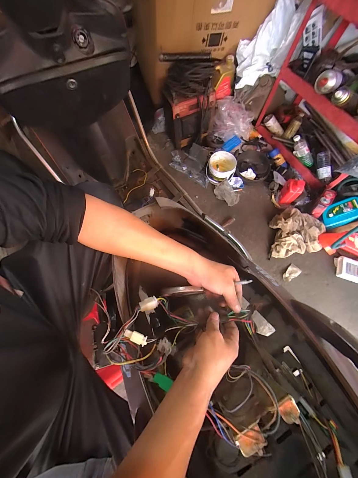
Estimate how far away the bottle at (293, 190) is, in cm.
110.9
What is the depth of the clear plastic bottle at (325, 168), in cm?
111.2
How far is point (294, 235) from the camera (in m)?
1.044
